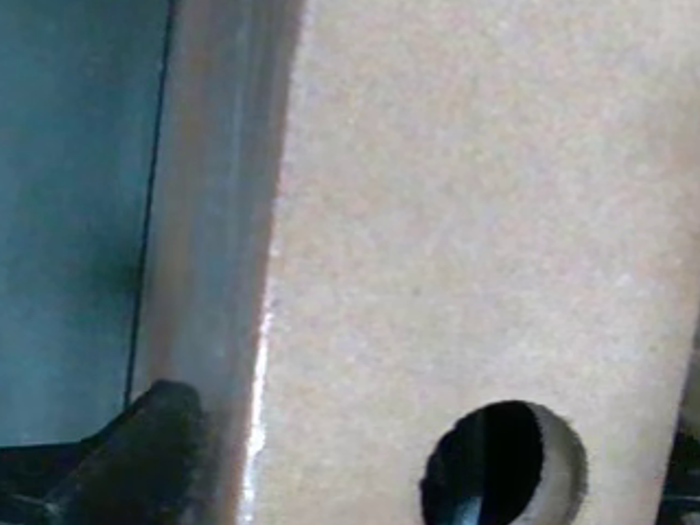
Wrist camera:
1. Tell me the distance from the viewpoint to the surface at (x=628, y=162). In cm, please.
Maybe 11.4 cm.
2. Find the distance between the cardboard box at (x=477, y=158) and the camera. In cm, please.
Approximately 11.0 cm.
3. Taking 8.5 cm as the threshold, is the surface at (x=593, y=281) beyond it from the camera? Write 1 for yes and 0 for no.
1
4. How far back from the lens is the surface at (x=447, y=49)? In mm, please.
It's roughly 108 mm from the lens.
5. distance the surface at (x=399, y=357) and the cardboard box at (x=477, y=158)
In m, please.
About 0.024 m, straight-line.
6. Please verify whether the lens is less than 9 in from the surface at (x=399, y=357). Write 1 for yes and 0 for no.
1
